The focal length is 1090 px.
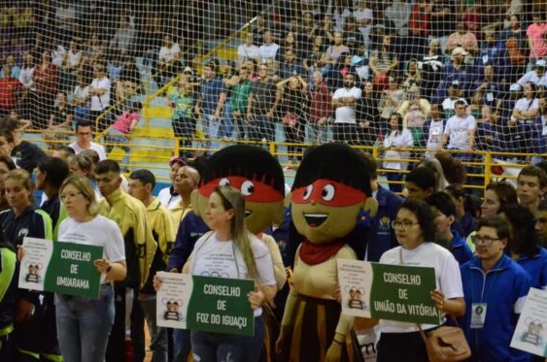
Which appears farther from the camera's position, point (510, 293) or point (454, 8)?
point (454, 8)

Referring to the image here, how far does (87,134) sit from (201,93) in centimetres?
391

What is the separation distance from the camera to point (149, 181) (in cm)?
759

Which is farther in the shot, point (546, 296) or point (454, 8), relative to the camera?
point (454, 8)

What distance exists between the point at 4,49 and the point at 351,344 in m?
12.7

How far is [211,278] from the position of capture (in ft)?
17.4

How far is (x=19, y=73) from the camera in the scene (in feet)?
53.4

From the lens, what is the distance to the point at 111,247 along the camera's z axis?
19.3 feet

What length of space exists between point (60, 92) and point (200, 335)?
10772mm

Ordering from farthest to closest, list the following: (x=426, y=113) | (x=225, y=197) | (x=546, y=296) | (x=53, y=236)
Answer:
1. (x=426, y=113)
2. (x=53, y=236)
3. (x=225, y=197)
4. (x=546, y=296)

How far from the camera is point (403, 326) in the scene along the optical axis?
5.09 meters

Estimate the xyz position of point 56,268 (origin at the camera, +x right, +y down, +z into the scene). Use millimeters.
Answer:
(-1151, 464, 5812)

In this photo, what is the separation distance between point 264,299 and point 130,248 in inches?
67.9

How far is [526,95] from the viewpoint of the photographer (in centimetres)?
1188

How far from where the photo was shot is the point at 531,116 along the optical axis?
1171cm

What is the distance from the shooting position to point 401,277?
495cm

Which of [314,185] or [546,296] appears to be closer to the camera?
[546,296]

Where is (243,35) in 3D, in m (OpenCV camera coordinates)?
(-0.43, -2.06, 15.46)

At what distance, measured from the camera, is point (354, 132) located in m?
12.7

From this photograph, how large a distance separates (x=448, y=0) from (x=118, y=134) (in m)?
4.70

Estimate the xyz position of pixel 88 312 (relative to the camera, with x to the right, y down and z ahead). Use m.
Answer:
(-0.98, 0.70, 5.83)

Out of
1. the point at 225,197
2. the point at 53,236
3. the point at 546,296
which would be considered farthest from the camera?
the point at 53,236

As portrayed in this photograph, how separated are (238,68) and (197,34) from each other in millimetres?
2386
